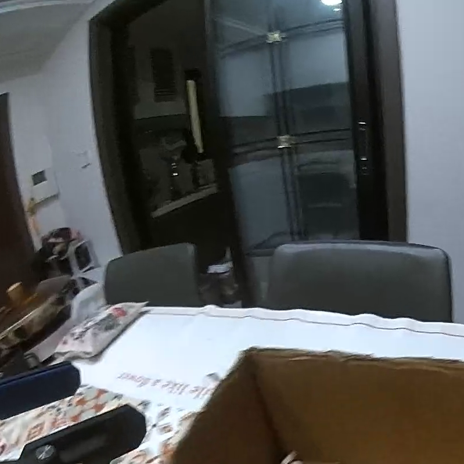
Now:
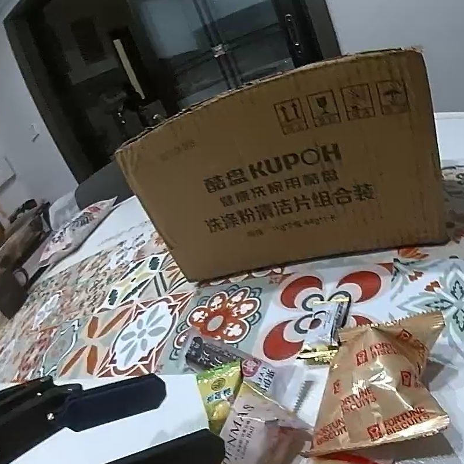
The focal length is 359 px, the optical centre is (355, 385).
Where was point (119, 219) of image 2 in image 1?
[145, 347]
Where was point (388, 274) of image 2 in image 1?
out of view
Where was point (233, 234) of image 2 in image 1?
out of view
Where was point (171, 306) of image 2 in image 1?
out of view
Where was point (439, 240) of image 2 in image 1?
out of view
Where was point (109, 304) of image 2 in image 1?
out of view
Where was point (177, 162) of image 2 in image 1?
out of view
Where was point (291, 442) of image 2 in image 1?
out of view
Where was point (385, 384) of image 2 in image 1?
out of view
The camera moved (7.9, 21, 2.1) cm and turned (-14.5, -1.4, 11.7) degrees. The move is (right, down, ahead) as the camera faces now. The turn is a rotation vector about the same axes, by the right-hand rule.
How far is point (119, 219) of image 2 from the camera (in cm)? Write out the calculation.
Same point in image 1: (145, 347)
Lens distortion: too large to triangulate
Depth ≈ 58.8 cm
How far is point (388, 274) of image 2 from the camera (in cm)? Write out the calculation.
Same point in image 1: out of view, so can't triangulate
Depth ≈ 25.1 cm
